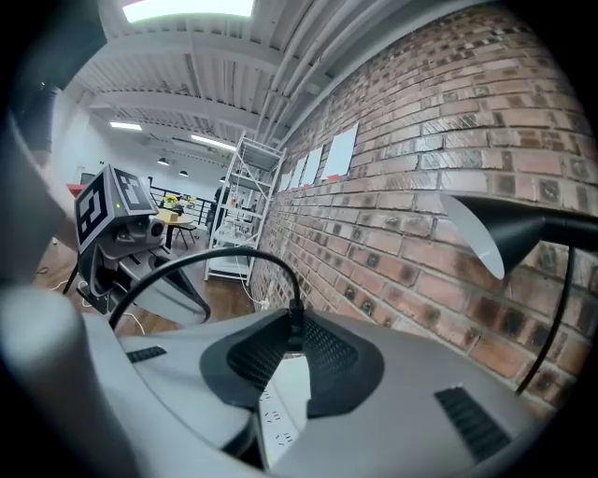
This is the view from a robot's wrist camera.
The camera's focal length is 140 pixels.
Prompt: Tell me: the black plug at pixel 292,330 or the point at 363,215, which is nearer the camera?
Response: The black plug at pixel 292,330

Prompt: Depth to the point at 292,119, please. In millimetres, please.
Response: About 2141 mm

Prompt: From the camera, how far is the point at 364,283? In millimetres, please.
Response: About 381 mm

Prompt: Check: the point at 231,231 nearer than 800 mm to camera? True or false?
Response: False

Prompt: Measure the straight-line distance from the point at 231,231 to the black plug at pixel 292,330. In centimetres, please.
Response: About 191.5 cm

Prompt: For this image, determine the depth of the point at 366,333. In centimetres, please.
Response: About 6.8 cm

